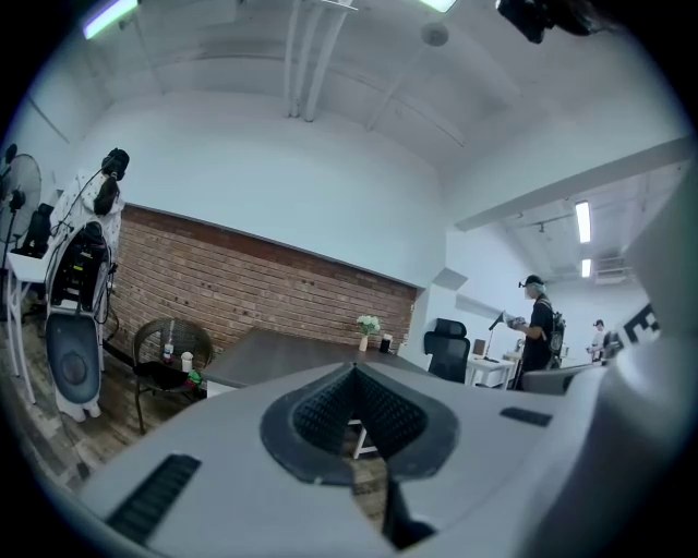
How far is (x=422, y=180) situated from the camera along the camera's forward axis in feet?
5.54

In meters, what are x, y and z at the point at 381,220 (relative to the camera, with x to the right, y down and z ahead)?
(0.277, -0.529, 1.432)

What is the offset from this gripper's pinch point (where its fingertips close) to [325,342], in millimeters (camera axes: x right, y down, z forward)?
(-209, 459, 1148)

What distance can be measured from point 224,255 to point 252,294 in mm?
394

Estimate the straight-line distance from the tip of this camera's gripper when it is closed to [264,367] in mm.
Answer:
687

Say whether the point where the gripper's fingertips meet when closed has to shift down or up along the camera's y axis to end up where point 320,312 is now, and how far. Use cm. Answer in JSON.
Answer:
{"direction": "down", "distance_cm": 22.2}

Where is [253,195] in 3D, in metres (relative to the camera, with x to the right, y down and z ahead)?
(-0.750, -0.645, 1.085)

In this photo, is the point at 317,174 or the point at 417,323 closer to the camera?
the point at 317,174

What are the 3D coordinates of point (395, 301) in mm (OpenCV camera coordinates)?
(437, 221, 1569)

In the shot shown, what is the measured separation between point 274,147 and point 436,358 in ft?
7.82

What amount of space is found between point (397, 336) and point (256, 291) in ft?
4.37

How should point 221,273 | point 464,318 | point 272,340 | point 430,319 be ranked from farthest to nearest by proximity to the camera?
point 464,318, point 430,319, point 221,273, point 272,340

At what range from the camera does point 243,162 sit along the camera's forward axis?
3.492 ft

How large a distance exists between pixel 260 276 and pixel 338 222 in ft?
2.48

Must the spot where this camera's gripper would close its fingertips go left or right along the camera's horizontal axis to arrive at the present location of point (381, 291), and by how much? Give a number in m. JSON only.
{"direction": "right", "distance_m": 0.279}

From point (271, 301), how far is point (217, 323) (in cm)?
46.6

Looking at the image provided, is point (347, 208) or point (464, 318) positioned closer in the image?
point (347, 208)

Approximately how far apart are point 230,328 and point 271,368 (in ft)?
2.49

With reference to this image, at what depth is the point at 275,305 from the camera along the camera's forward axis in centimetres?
121.0

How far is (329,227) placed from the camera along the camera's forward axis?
126.9 cm

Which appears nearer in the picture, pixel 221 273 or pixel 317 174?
pixel 221 273

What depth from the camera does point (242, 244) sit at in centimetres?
116.0

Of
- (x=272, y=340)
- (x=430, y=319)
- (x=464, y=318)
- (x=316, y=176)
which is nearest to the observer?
(x=272, y=340)

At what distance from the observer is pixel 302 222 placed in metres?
1.20

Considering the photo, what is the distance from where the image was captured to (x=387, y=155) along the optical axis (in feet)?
5.11

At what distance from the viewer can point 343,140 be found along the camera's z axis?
4.555 feet

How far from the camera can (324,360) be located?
0.88m
